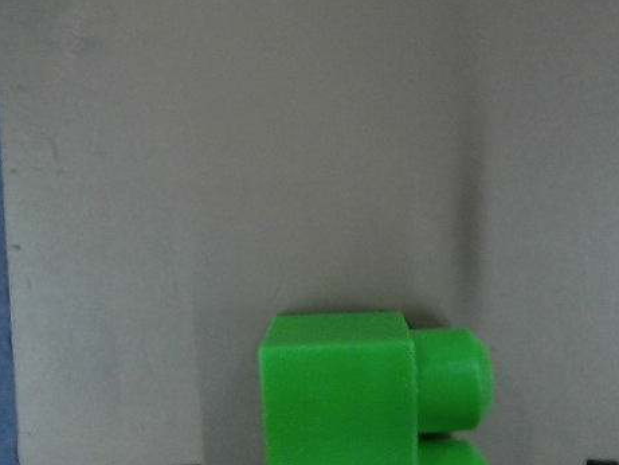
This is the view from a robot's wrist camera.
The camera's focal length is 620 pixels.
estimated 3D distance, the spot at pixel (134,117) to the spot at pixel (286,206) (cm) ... 4.9
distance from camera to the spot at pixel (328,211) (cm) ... 17.6
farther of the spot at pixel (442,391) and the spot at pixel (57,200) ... spot at pixel (57,200)
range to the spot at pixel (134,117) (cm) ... 17.7
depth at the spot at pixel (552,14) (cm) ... 16.6
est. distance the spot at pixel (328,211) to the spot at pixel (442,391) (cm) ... 5.8
